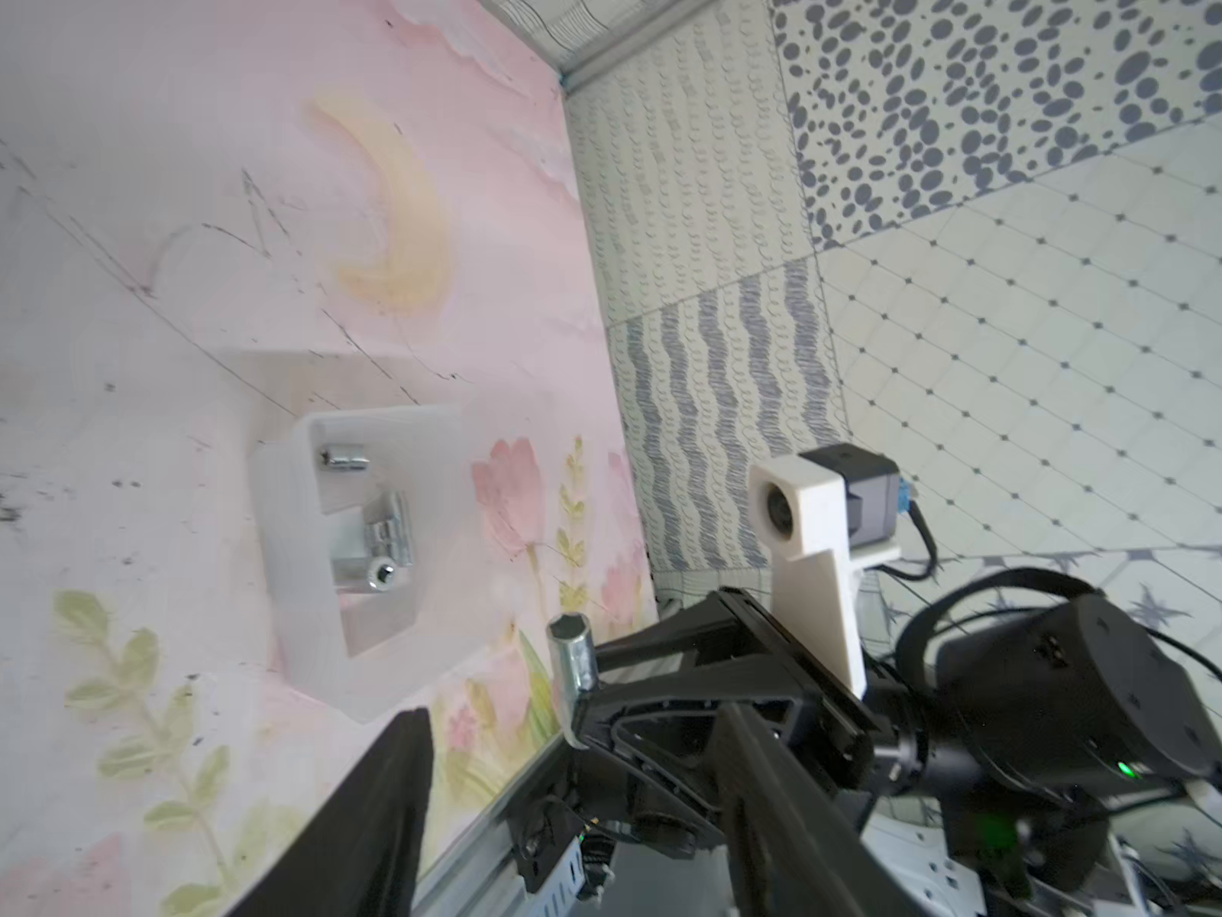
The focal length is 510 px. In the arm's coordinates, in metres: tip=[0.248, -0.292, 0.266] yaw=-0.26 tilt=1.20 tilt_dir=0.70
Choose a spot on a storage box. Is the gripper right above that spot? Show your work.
Storage box: at (292, 571)
Where the gripper would land: (102, 704)
Gap right in the picture ≈ 0.053 m
Gap up in the picture ≈ 0.059 m
Picture right, in the arm's axes = (cos(yaw), sin(yaw)) = (cos(-0.26), sin(-0.26)) = (0.966, -0.257)
Picture up, in the arm's axes = (-sin(yaw), cos(yaw)) = (0.257, 0.966)
Move = gap right × picture right + gap up × picture up = 0.053 × (0.966, -0.257) + 0.059 × (0.257, 0.966) = (0.066, 0.043) m
New position = tip + move = (0.248, -0.292) + (0.066, 0.043) = (0.314, -0.249) m
Distance to move = √(0.066² + 0.043²) = 0.079 m
Lined up (within 0.02 m)? 0.079 ≥ 0.02, so no
